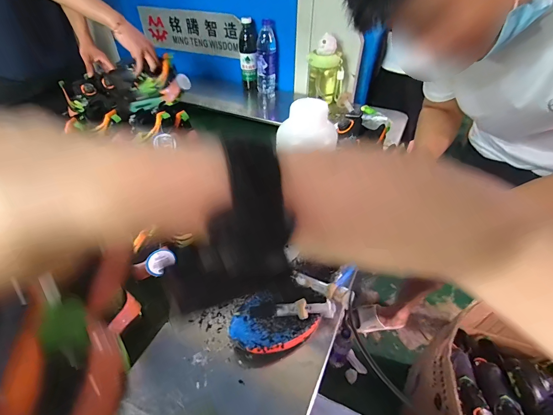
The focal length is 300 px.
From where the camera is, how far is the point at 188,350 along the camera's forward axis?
41.5cm

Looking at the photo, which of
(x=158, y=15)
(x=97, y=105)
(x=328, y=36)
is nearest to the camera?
(x=97, y=105)

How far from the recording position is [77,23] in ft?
3.196

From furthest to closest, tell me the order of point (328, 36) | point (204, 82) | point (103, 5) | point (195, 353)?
1. point (204, 82)
2. point (328, 36)
3. point (103, 5)
4. point (195, 353)

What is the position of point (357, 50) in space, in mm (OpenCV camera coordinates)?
(247, -485, 938)

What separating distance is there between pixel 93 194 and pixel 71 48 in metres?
1.232

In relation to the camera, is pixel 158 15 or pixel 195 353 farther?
pixel 158 15

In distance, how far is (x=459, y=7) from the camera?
0.366 metres

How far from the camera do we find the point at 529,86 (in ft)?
1.507

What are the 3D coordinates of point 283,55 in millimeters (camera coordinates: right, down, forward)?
(22, -517, 1025)

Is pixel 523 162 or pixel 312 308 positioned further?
pixel 523 162

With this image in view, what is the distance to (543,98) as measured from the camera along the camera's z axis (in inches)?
17.99

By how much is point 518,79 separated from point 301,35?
2.242ft

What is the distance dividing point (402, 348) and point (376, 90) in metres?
0.972

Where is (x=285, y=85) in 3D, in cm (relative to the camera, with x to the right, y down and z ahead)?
(3.0, -43.8, 108.4)

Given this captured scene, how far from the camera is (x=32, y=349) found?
0.105 metres

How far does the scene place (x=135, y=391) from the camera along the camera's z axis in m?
0.373

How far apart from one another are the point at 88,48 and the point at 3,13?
23.4 centimetres

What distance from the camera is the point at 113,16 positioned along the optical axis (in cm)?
72.9

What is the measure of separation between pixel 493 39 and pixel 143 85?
2.615 feet

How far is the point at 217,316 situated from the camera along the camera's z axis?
1.511 ft

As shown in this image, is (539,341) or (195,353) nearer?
(539,341)

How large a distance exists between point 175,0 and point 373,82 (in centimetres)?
80.7
